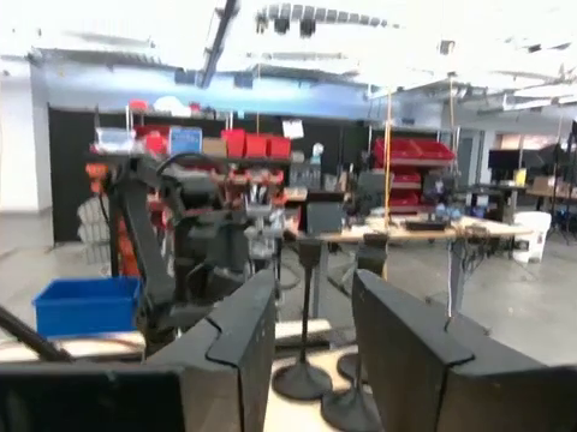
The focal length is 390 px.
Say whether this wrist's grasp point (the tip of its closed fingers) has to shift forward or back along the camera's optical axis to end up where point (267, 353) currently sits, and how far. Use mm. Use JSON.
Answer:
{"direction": "back", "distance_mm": 24}

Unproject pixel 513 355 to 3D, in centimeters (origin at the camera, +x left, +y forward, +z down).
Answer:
(-3.5, 6.1, 2.2)

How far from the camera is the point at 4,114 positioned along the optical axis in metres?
5.053

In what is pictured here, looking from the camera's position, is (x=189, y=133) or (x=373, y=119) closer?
(x=189, y=133)

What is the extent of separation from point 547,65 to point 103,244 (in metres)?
5.881

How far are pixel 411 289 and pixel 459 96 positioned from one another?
3.762 m

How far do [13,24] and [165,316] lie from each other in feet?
17.668

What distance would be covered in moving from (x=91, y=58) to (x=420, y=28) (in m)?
4.296

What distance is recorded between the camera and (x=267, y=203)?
2384 mm

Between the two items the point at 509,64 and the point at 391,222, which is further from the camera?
the point at 509,64

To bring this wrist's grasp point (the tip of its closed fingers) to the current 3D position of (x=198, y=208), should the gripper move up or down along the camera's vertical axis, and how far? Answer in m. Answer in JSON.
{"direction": "up", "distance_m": 0.031}

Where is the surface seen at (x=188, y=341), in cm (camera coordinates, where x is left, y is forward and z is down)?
(1.7, 6.5, 2.1)

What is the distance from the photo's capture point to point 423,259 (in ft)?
15.366

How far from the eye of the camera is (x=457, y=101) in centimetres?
606.6

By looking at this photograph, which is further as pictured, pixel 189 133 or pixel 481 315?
pixel 481 315

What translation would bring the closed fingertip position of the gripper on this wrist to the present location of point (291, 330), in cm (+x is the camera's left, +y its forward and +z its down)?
(0.0, 78.4, 24.5)

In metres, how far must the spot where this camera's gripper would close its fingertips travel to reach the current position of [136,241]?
0.650

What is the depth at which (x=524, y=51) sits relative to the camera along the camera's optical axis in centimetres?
498.1

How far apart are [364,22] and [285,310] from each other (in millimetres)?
3239

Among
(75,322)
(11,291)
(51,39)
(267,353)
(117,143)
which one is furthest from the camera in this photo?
(51,39)

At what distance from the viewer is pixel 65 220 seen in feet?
14.702

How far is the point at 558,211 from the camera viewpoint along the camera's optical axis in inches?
246.49

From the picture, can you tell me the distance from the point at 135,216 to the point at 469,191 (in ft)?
17.335

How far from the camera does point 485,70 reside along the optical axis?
5.431 metres

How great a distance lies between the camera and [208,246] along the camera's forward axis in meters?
0.519

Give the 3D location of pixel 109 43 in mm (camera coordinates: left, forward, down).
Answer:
(2241, 4760, -2161)

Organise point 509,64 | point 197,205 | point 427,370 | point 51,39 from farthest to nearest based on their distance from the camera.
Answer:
point 509,64
point 51,39
point 197,205
point 427,370
